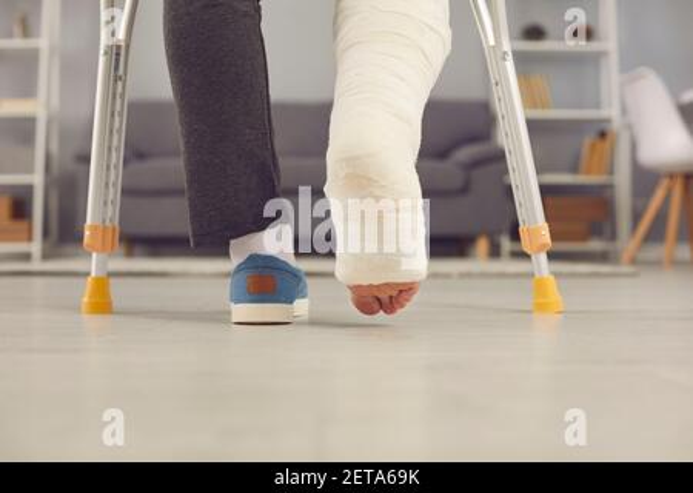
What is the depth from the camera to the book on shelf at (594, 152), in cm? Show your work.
Opposite edges: (600, 129), (594, 175)
Real span parallel to the image plane ≈ 24.4 cm
Apparent span = √((600 − 594)² + (175 − 129)²) = 46 px
Focal length ≈ 980 px
Distance = focal length × real span ÷ apparent span = 980 × 24.4 ÷ 46 = 519.8 cm
